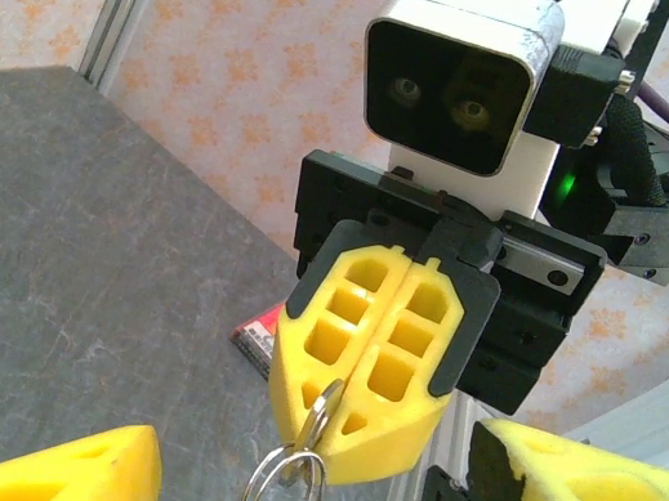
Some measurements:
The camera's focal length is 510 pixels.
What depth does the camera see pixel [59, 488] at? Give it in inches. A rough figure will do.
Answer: 3 in
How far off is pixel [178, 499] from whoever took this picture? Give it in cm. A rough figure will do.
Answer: 41 cm
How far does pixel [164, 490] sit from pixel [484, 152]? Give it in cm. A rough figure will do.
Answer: 39 cm
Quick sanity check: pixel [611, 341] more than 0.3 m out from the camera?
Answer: yes
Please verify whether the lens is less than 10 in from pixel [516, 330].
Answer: yes
